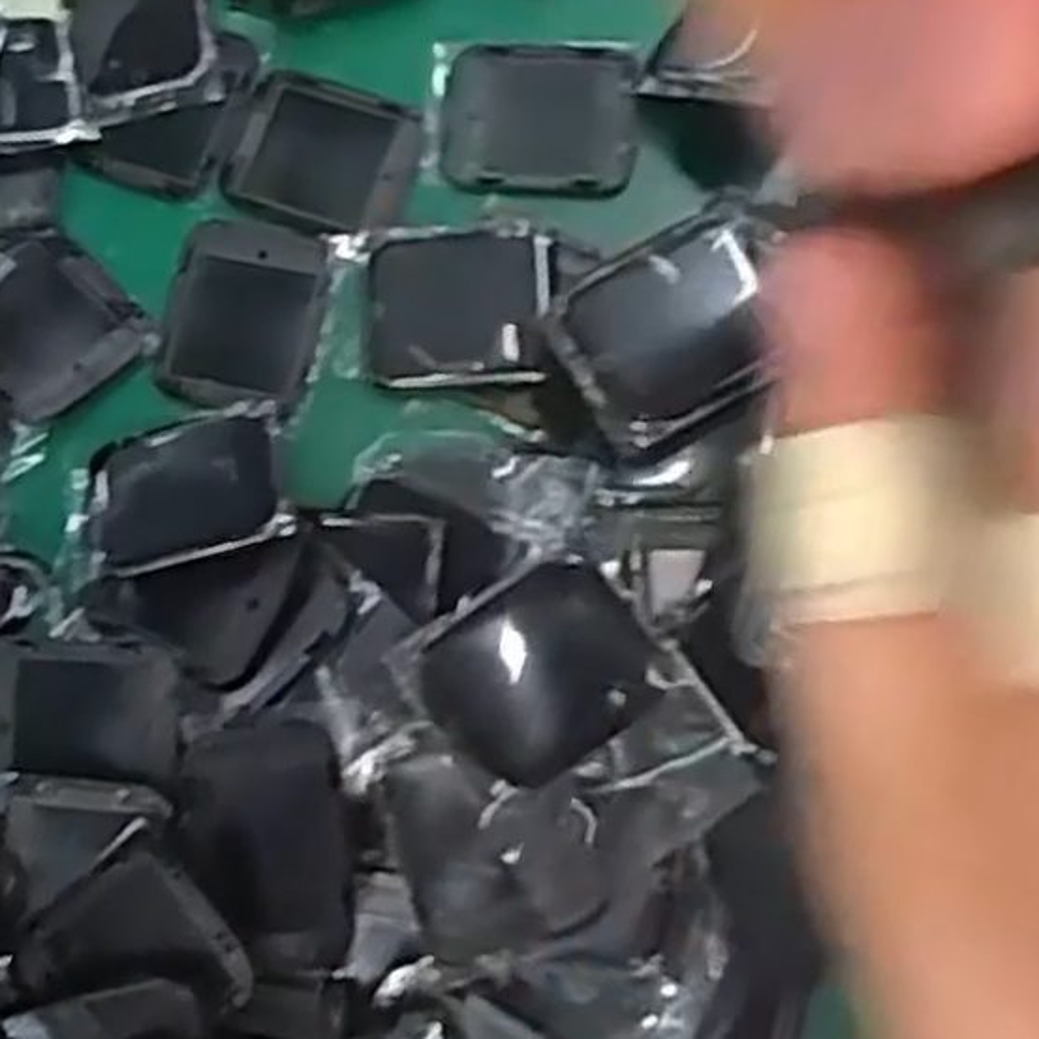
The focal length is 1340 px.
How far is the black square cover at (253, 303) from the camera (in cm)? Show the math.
Endpoints: (242, 218), (242, 402)
Real size ≈ 3.8 cm
Size in pixels = 402 - 218 = 184 px
Depth = focal length × real size / size in pixels = 1340 × 3.8 / 184 = 27.7 cm
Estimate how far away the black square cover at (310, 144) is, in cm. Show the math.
Endpoints: (240, 132), (413, 187)
Real size ≈ 3.9 cm
Size in pixels = √((413 - 240)² + (187 - 132)²) = 182 px
Depth = focal length × real size / size in pixels = 1340 × 3.9 / 182 = 28.7 cm
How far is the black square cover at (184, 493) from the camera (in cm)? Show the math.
Endpoints: (83, 517), (279, 468)
Real size ≈ 3.9 cm
Size in pixels = √((279 - 83)² + (517 - 468)²) = 202 px
Depth = focal length × real size / size in pixels = 1340 × 3.9 / 202 = 25.9 cm
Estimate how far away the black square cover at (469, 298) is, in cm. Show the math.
Endpoints: (362, 308), (549, 308)
Real size ≈ 3.8 cm
Size in pixels = 549 - 362 = 187 px
Depth = focal length × real size / size in pixels = 1340 × 3.8 / 187 = 27.2 cm
